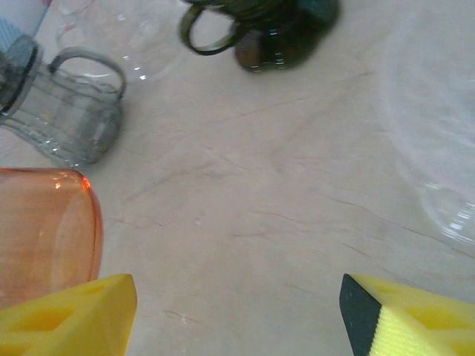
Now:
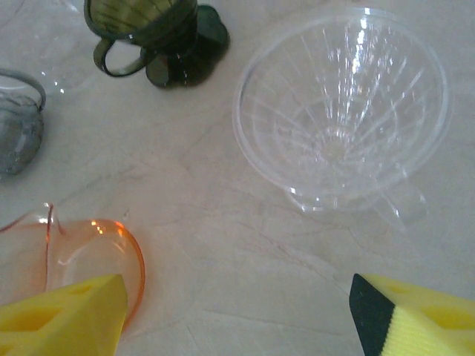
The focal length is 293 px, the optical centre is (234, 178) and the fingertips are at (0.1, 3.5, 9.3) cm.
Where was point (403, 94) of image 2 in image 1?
out of view
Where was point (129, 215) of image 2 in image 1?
[204, 220]
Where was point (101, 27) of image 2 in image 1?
out of view
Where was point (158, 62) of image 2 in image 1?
[250, 39]
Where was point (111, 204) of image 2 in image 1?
[185, 205]
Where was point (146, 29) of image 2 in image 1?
out of view
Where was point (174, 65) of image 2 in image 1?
[268, 43]
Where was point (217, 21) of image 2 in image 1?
out of view
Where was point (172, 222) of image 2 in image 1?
[255, 235]
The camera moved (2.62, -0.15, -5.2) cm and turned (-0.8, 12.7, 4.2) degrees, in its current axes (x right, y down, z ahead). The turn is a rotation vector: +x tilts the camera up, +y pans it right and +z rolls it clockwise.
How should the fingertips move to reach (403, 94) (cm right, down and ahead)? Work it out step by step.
In image 1: out of view, so can't triangulate
Estimated depth ≈ 17.2 cm
Right of the camera ≈ 10.1 cm
Down from the camera ≈ -5.1 cm
Offset = (right, down, depth) − fingertips = (10.1, -5.1, 17.2) − (0.1, 3.5, 9.3) = (10.0, -8.6, 7.9) cm
Would closing now pinch that exact spot? no
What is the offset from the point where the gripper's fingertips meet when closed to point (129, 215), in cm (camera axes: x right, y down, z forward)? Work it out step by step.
In image 1: (204, 220)
Lens distortion: small
Corrected for the turn = (204, 220) rotated by (0.8, -12.7, -4.2) degrees = (139, 222)
Parallax in x = 139 − 129 = 10 px
Pixels from centre = 139 − 234 = -95 px
Depth = (focal length × move right − pixels from centre × move ahead) ÷ parallax = (293 × 2.62 − (-95) × (-5.2)) ÷ 10 = (767.66 − 494) ÷ 10 = 273.66 ÷ 10 = 27.4 cm
Right of the camera = (x − centre x) × depth ÷ focal length = (129 − 234) × 27.4 ÷ 293 = -9.8 cm
Down from the camera = (y − centre y) × depth ÷ focal length = (215 − 178) × 27.4 ÷ 293 = 3.5 cm
Offset = (right, down, depth) − fingertips = (-9.8, 3.5, 27.4) − (0.1, 3.5, 9.3) = (-9.9, 0.0, 18.1) cm
Would closing now pinch that exact spot? no
